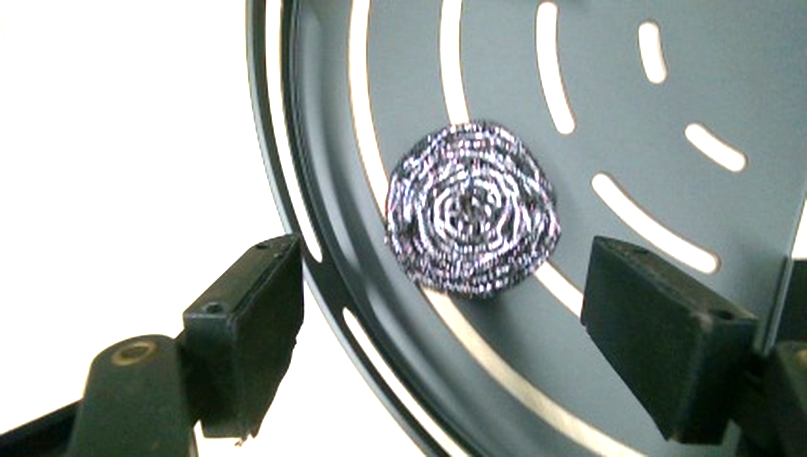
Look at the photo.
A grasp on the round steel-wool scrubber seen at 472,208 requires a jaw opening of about 54 millimeters.
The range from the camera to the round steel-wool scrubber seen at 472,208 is 130 millimeters.
